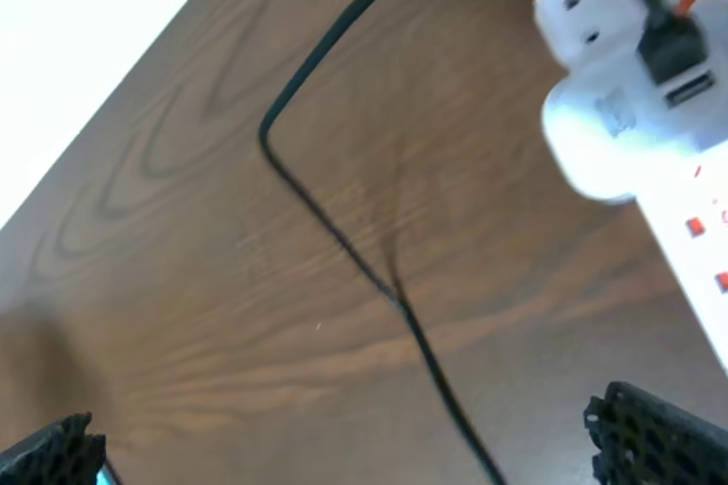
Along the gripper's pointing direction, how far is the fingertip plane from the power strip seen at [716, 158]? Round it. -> Something like 0.11m.
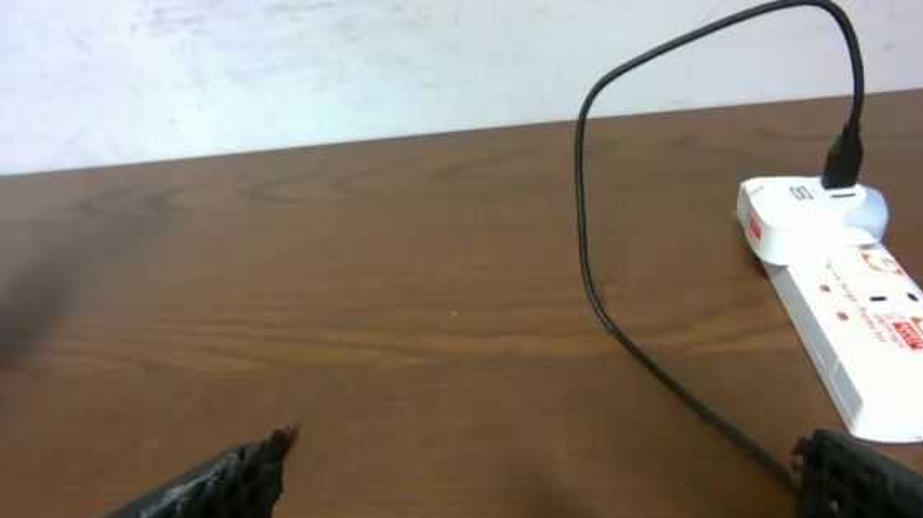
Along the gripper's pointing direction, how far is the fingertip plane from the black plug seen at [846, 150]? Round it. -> Something like 0.22m.
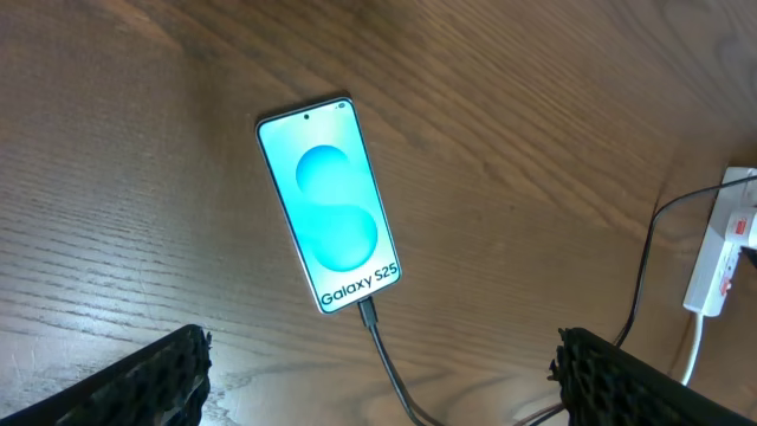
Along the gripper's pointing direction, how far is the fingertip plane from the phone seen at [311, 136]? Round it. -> Something like 0.18m.
